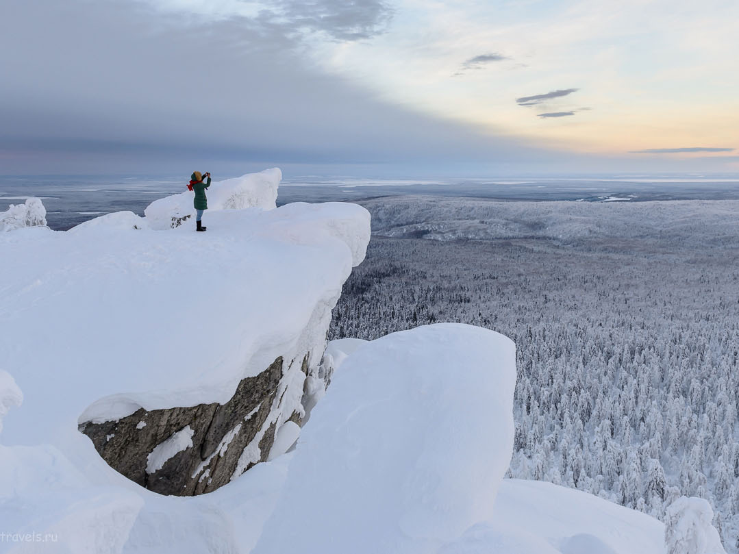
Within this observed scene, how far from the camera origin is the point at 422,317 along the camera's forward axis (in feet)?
116

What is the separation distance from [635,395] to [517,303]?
62.7 feet

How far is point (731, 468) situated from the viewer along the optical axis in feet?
43.8

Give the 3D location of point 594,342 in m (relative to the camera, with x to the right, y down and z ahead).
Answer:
(13.45, 3.90, 26.27)

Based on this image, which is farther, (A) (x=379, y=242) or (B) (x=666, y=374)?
(A) (x=379, y=242)

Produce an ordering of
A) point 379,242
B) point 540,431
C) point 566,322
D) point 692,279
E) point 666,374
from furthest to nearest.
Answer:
point 379,242 > point 692,279 > point 566,322 > point 666,374 > point 540,431

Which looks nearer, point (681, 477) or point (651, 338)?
point (681, 477)

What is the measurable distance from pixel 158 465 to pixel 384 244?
69758 mm

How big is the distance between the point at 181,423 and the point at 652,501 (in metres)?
12.7

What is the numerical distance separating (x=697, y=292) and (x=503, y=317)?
62.5 feet

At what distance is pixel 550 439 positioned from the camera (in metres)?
15.8

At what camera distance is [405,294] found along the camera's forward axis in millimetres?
43400

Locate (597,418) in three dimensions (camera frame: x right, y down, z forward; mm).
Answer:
(9150, 5656, 17609)

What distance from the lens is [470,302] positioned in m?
40.4

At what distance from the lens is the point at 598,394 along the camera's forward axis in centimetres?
1905

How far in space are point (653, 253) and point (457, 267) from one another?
92.6 feet

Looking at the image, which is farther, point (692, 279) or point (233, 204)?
point (692, 279)

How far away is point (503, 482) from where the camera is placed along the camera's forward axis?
8745 millimetres

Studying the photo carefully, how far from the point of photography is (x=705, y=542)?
571 centimetres

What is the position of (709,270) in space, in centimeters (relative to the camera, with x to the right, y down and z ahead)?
(3710, -73, 4785)

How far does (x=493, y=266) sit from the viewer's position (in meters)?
55.9

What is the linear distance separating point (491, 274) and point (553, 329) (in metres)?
22.4

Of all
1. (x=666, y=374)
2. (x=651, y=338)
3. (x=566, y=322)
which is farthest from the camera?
(x=566, y=322)
